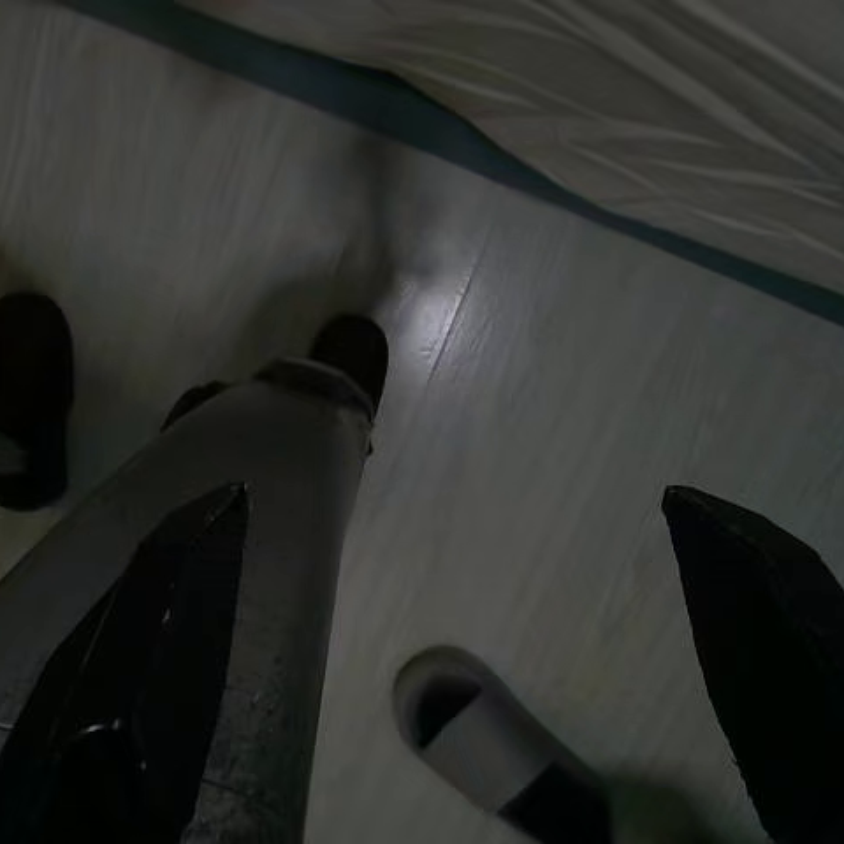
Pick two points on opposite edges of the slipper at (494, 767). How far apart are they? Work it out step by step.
Actual size: about 10.3 cm
Endpoints: (466, 797), (539, 721)
Size in pixels = sqrt((539 - 466)^2 + (797 - 721)^2) = 105 px
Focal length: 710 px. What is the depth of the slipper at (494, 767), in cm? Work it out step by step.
Distance from the camera = focal length * actual size / size in pixels = 710 * 10.3 / 105 = 69.6 cm
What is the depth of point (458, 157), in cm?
56.6
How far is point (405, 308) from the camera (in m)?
0.599
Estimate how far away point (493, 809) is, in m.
0.675
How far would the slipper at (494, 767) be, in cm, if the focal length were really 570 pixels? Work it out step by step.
Distance from the camera = focal length * actual size / size in pixels = 570 * 10.3 / 105 = 55.9 cm
